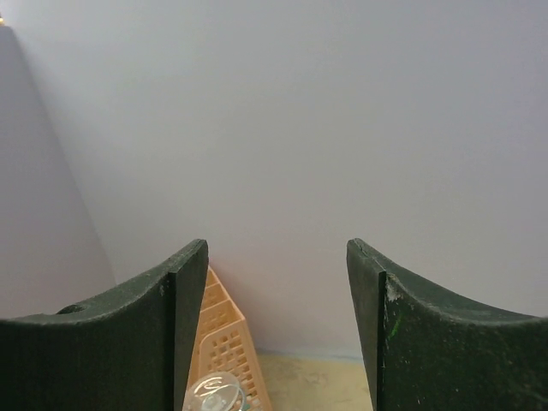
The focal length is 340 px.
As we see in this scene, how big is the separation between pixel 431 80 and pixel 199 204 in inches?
21.95

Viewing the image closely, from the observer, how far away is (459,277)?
2.173 ft

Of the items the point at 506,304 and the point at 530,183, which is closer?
the point at 530,183

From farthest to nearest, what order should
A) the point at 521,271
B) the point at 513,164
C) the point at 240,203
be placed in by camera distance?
the point at 240,203, the point at 521,271, the point at 513,164

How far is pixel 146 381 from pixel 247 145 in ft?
2.154

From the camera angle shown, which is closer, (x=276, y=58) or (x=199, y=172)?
(x=276, y=58)

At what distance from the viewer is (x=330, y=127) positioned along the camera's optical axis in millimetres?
640

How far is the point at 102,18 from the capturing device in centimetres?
71.6

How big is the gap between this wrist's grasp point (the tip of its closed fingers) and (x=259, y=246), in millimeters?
658

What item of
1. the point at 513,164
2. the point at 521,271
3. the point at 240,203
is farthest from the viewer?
the point at 240,203

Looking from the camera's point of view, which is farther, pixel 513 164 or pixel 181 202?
pixel 181 202

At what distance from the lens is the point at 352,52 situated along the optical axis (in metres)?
0.577

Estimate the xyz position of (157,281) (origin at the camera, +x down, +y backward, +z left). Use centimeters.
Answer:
(2.0, -9.6, 3.5)

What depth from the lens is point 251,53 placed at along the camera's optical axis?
25.08 inches

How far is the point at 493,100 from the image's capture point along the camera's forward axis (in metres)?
0.534

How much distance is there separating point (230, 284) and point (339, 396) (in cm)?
36.6

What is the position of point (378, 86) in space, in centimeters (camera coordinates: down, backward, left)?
(-21.6, -58.3, -17.3)

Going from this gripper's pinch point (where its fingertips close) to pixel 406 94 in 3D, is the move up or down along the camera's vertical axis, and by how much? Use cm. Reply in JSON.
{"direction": "up", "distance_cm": 21.4}

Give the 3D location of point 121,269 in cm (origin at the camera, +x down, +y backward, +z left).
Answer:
(17.8, -100.6, 47.7)

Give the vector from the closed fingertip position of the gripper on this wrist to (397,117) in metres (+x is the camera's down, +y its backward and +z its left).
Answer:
(-0.179, -0.442, -0.210)

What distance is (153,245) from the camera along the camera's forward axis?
0.922 m

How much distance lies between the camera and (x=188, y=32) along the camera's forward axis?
26.08 inches

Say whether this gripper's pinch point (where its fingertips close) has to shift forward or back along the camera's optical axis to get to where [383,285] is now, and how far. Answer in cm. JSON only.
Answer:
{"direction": "back", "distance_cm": 5.1}

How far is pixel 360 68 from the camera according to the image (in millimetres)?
582

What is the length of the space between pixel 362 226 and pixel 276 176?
0.208 meters

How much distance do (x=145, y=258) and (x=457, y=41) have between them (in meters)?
0.887

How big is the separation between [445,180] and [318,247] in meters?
0.292
